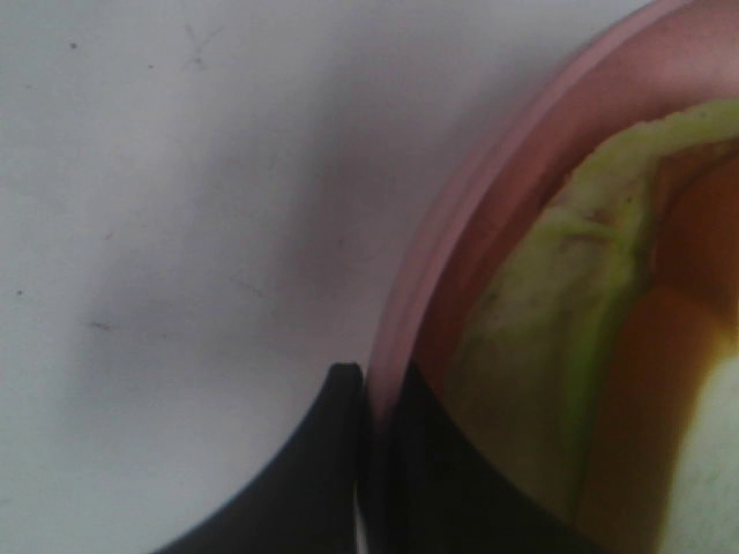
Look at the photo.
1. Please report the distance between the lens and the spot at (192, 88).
about 17.0 centimeters
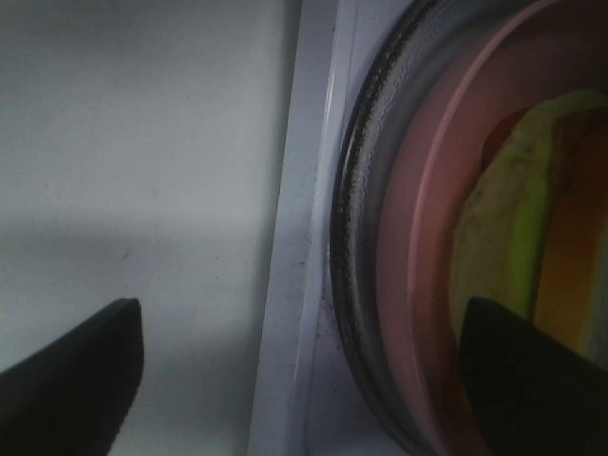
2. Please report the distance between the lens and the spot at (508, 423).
about 9.9 centimeters
